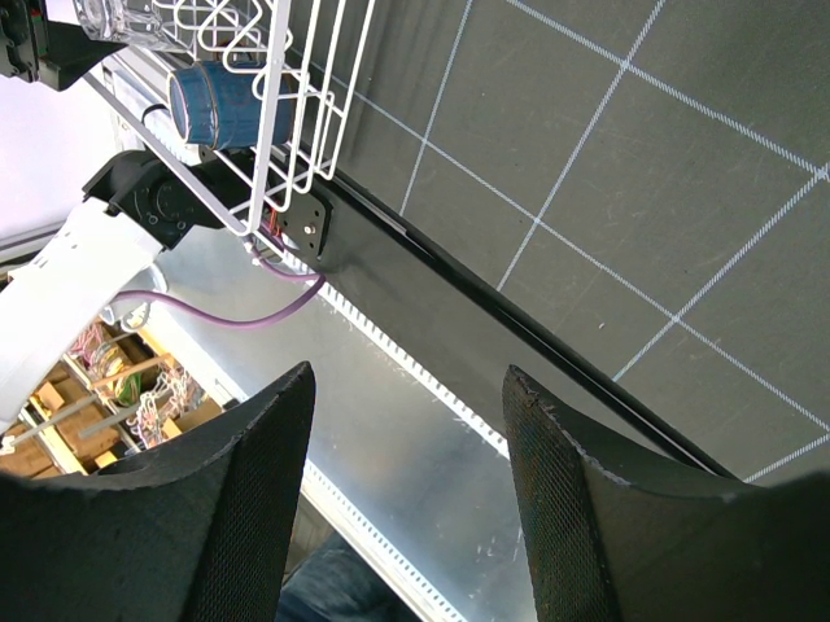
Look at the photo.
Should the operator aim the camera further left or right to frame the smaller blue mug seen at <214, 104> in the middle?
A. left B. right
A

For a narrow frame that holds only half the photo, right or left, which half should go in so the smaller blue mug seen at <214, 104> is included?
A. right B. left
B

